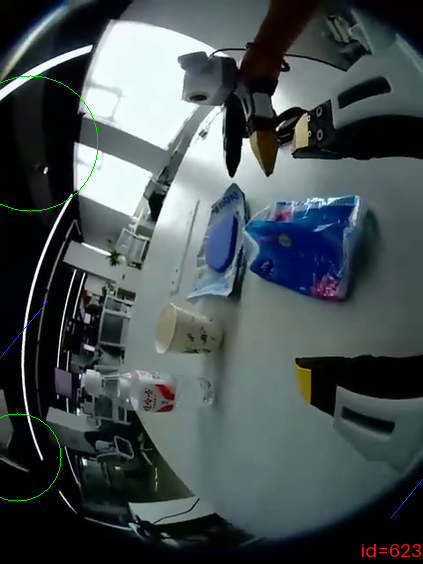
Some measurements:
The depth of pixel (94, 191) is 3.4 metres.
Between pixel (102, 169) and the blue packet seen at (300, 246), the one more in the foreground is the blue packet seen at (300, 246).
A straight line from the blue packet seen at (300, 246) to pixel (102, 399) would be 2.7 metres long.
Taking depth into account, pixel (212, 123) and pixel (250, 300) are 1.2 metres apart.
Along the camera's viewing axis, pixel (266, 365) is 0.2 metres out.
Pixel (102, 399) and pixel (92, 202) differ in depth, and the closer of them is pixel (102, 399).
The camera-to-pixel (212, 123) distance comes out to 1.0 metres.
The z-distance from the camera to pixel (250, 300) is 0.2 metres.
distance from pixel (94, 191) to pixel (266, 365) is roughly 4.7 metres
